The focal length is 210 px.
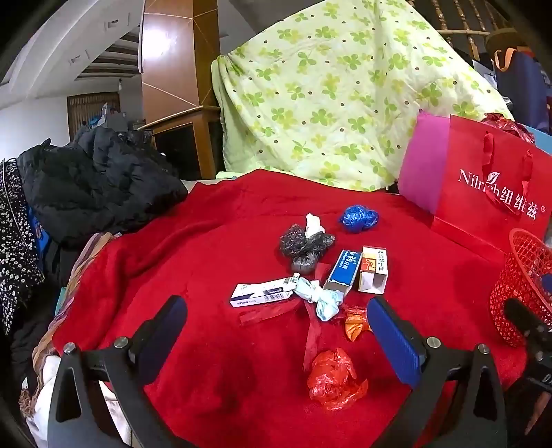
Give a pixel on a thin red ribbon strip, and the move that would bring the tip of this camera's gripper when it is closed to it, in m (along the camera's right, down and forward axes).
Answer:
[312, 331], offset (0.050, 0.093, 0.133)

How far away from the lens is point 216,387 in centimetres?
22.9

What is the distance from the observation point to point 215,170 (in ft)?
3.516

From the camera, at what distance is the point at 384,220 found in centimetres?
54.8

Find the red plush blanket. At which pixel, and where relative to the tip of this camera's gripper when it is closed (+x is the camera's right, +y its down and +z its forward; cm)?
(193, 248), offset (-21.6, -0.4, 40.1)

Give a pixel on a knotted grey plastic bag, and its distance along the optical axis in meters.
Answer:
(304, 248), 0.411 meters

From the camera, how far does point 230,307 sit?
352 mm

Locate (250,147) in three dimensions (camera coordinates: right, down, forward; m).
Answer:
(-0.134, -0.481, 1.066)

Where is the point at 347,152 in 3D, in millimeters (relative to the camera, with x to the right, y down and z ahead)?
(350, -411, 932)

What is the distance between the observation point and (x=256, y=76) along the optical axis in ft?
2.907

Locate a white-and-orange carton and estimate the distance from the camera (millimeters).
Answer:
(374, 274), 316 millimeters

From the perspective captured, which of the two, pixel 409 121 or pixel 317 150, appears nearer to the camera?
pixel 409 121

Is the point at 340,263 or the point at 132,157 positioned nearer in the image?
the point at 340,263

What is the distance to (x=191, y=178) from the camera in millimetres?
1042

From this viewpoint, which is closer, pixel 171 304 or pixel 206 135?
pixel 171 304

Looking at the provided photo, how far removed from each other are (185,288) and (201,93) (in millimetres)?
958

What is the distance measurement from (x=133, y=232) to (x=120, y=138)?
0.329 meters

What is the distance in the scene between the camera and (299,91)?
89.4 cm

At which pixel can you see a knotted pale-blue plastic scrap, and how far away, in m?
(319,300), 0.281 m

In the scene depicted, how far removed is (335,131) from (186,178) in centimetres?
81.8

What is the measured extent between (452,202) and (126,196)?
93.7 cm

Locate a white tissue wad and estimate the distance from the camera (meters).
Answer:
(314,222), 0.482 meters

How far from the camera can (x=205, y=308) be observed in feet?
1.155
